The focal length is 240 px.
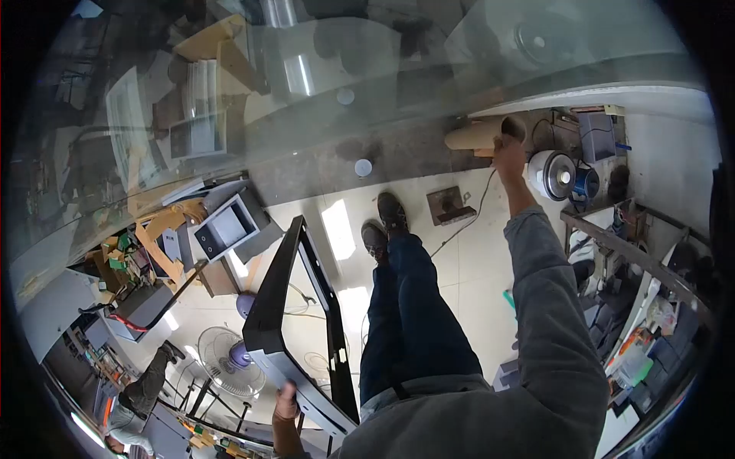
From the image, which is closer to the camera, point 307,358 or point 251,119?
point 251,119

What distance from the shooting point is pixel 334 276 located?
118.3 centimetres

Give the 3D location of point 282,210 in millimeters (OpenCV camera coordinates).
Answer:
(-407, -55, 1064)

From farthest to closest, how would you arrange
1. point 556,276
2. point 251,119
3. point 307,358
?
point 307,358, point 251,119, point 556,276

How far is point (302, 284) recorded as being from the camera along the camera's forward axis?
1215mm

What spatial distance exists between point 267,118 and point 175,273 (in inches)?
43.32

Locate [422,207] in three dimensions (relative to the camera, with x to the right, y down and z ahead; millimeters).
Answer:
(248, -69, 1071)

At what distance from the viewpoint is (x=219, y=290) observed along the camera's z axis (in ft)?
3.906

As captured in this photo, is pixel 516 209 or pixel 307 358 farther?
pixel 307 358

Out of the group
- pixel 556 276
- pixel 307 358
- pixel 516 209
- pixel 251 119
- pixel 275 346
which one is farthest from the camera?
pixel 307 358

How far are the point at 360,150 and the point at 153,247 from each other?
138.0 cm

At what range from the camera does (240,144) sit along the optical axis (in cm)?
97.1

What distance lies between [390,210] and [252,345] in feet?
2.660

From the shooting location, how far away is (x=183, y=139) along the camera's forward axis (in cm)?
84.9

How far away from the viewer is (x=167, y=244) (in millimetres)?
1022

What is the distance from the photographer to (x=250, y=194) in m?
1.043

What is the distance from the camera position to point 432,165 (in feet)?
3.397

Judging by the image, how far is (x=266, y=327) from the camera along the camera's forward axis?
0.347 metres

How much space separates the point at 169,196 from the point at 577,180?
2.190 metres

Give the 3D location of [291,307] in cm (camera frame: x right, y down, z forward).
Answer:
(-44.3, 48.8, 124.0)

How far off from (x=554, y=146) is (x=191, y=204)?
1986 mm

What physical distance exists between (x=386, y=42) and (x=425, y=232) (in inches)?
37.40
